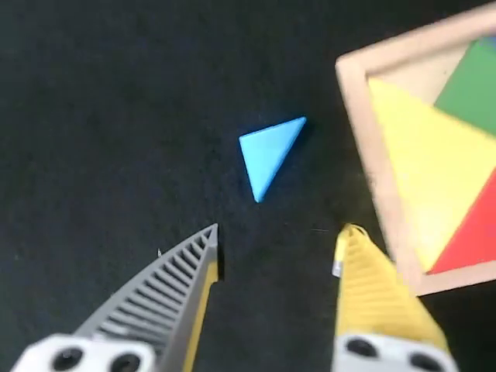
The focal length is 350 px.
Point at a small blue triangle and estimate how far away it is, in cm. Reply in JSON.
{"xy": [269, 155], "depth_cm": 16.7}
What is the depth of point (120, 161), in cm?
18.9
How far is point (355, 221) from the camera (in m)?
0.172
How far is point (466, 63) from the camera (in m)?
0.150
